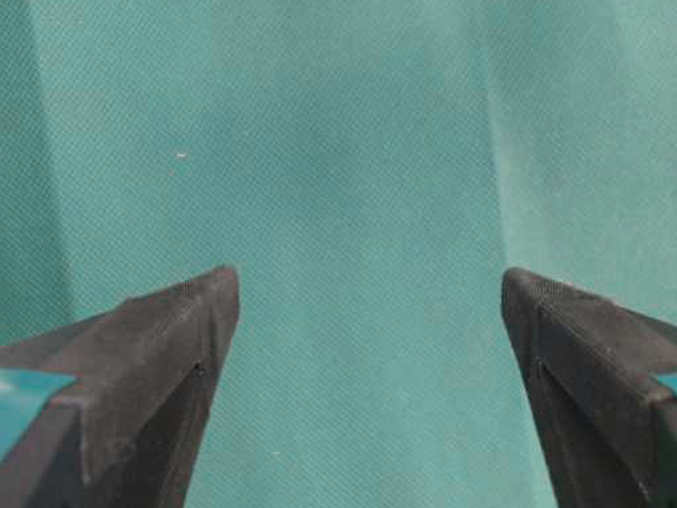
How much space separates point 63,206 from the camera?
9.30 inches

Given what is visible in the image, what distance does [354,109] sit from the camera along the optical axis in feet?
0.770

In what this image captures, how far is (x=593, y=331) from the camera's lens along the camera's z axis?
0.383 ft

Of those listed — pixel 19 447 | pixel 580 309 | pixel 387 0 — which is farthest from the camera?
pixel 387 0

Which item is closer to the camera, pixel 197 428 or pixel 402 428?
pixel 197 428

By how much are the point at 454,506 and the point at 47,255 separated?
0.438ft

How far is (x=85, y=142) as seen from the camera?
0.236 metres

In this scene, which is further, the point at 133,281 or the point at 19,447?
the point at 133,281

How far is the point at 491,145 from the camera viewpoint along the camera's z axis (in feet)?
0.768

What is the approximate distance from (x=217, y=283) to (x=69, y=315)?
0.101 m

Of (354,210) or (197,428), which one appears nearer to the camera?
(197,428)

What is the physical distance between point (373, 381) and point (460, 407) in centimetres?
2.6

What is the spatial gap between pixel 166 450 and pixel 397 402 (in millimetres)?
111

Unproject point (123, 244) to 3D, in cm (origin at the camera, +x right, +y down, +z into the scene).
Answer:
(-6.0, -0.3, 23.6)

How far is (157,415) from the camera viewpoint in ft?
0.453

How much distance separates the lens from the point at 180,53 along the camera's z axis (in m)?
0.235

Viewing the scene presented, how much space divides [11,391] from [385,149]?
15.3cm

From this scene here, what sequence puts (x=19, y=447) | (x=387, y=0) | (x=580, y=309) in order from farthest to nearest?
(x=387, y=0) → (x=580, y=309) → (x=19, y=447)

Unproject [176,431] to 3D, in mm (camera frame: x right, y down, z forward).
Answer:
(-26, 29, 137)

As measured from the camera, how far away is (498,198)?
234 millimetres

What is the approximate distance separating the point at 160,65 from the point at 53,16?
0.033 meters

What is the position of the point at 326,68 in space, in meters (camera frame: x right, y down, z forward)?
(-0.003, -0.051, 0.234)

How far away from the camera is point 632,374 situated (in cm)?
10.0
